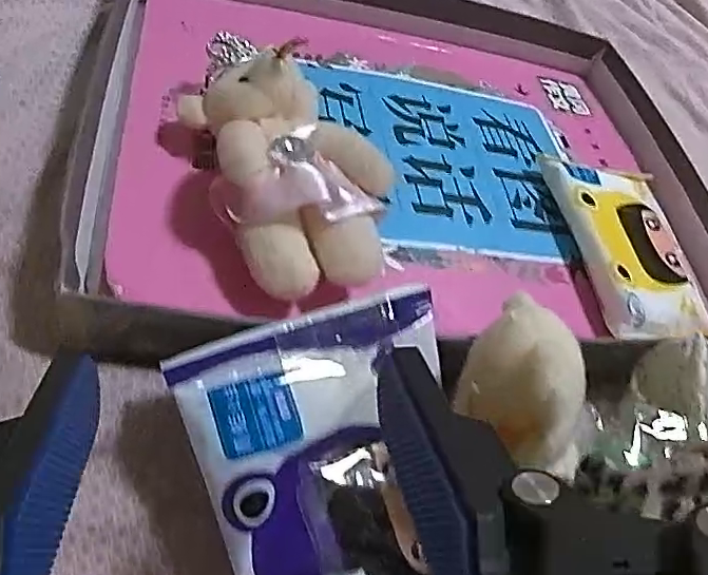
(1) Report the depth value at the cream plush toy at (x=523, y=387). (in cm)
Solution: 15.6
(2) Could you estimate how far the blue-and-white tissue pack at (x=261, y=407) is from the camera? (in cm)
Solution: 16.3
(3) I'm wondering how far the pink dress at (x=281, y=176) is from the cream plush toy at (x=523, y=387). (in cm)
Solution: 11.1
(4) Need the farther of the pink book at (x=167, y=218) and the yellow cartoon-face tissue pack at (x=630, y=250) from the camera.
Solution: yellow cartoon-face tissue pack
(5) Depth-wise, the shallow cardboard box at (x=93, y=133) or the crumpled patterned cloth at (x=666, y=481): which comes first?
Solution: crumpled patterned cloth
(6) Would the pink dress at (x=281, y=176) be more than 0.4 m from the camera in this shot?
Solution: no
